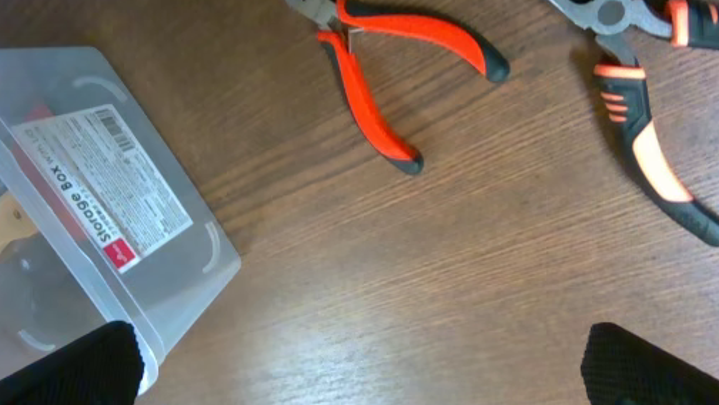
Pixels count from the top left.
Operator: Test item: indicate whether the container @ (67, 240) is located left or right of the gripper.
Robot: left
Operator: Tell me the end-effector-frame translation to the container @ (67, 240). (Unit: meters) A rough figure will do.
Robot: left by 0.13 meters, then down by 0.04 meters, then forward by 0.10 meters
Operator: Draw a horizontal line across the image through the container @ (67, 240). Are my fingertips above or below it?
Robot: below
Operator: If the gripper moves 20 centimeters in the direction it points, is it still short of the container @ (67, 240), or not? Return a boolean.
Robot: false
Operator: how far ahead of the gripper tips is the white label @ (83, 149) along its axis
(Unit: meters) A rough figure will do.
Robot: about 0.14 meters
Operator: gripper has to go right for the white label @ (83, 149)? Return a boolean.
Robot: false
